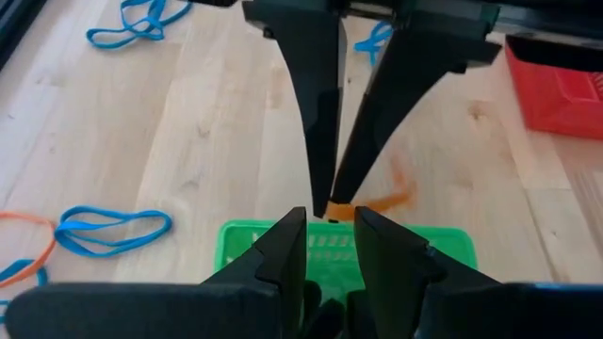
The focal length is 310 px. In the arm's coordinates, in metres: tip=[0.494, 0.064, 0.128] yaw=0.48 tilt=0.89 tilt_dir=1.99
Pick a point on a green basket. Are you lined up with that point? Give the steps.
Green basket: pixel (334, 269)
Where the gripper would land if lowered straight down: (306, 289)
Error right in the image ~ 0.019 m
Error up in the image ~ 0.013 m
Image right, in the arm's axes = (cos(yaw), sin(yaw)) = (cos(0.48), sin(0.48)) = (0.887, 0.462)
Image up, in the arm's axes = (-sin(yaw), cos(yaw)) = (-0.462, 0.887)
Move = error right * image right + error up * image up = 0.019 * (0.887, 0.462) + 0.013 * (-0.462, 0.887) = (0.011, 0.020) m
Target = tip + move = (0.494, 0.064) + (0.011, 0.020) = (0.505, 0.084) m
Distance to move = sqrt(0.011**2 + 0.020**2) = 0.023 m
Lined up (within 0.02 m)? 0.023 >= 0.02, so no
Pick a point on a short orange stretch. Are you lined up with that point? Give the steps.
Short orange stretch: pixel (30, 269)
Where the gripper would land if lowered straight down: (306, 289)
Error right in the image ~ -0.188 m
Error up in the image ~ 0.008 m
Image right, in the arm's axes = (cos(yaw), sin(yaw)) = (cos(0.48), sin(0.48)) = (0.887, 0.462)
Image up, in the arm's axes = (-sin(yaw), cos(yaw)) = (-0.462, 0.887)
Move = error right * image right + error up * image up = -0.188 * (0.887, 0.462) + 0.008 * (-0.462, 0.887) = (-0.170, -0.080) m
Target = tip + move = (0.494, 0.064) + (-0.170, -0.080) = (0.324, -0.016) m
Distance to move = sqrt((-0.170)**2 + (-0.080)**2) = 0.188 m
Lined up (within 0.02 m)? 0.188 >= 0.02, so no
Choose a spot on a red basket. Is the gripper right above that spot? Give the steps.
Red basket: pixel (560, 92)
Where the gripper would land if lowered straight down: (306, 289)
Error right in the image ~ 0.212 m
Error up in the image ~ 0.151 m
Image right, in the arm's axes = (cos(yaw), sin(yaw)) = (cos(0.48), sin(0.48)) = (0.887, 0.462)
Image up, in the arm's axes = (-sin(yaw), cos(yaw)) = (-0.462, 0.887)
Move = error right * image right + error up * image up = 0.212 * (0.887, 0.462) + 0.151 * (-0.462, 0.887) = (0.118, 0.232) m
Target = tip + move = (0.494, 0.064) + (0.118, 0.232) = (0.612, 0.296) m
Distance to move = sqrt(0.118**2 + 0.232**2) = 0.260 m
Lined up (within 0.02 m)? 0.260 >= 0.02, so no
